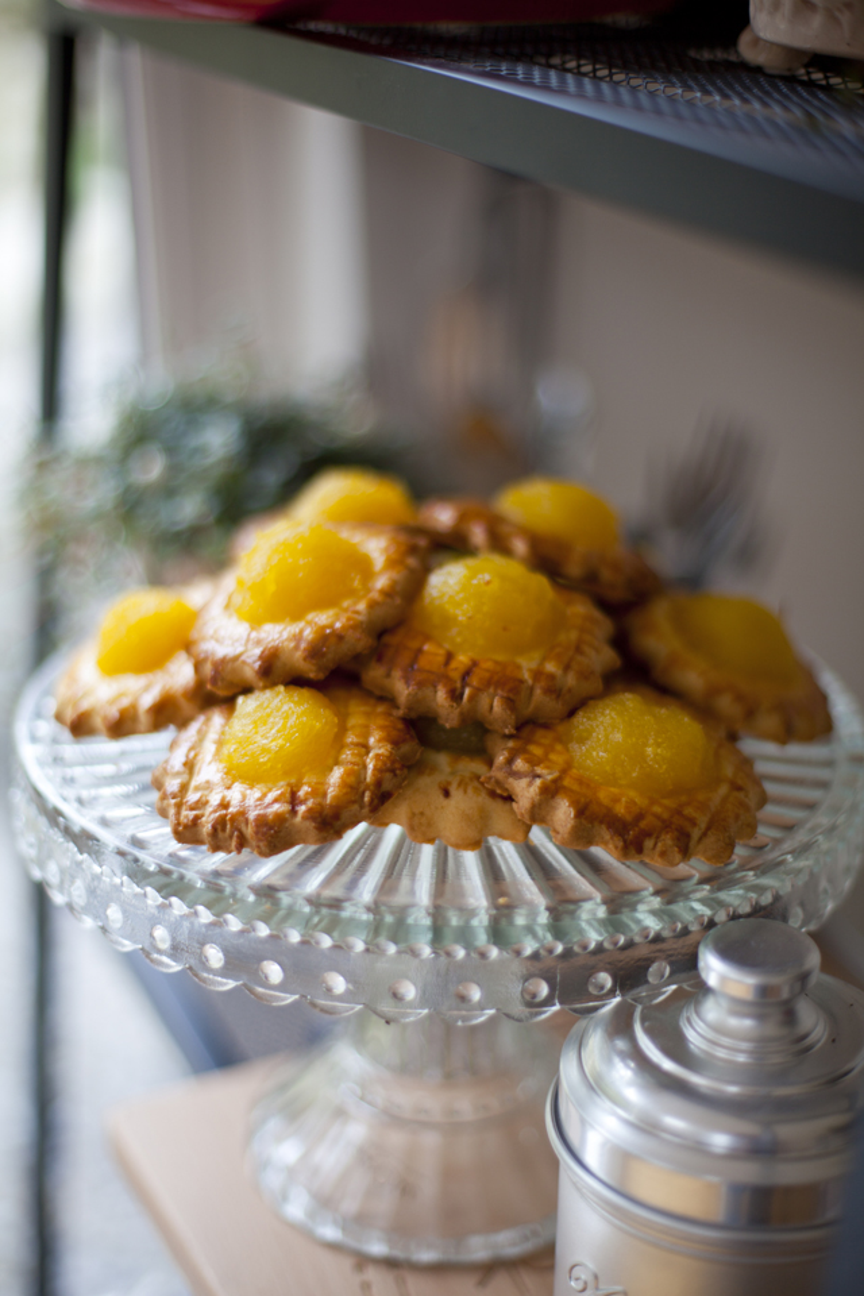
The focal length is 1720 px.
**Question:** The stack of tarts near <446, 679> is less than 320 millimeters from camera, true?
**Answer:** No

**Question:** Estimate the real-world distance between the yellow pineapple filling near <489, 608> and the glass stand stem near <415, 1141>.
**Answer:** 233 millimeters

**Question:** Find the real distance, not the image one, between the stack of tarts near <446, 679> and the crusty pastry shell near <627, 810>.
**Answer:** 66 millimeters

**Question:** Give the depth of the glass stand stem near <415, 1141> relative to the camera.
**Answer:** 647 millimeters

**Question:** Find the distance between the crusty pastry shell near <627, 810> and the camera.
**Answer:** 496 millimeters

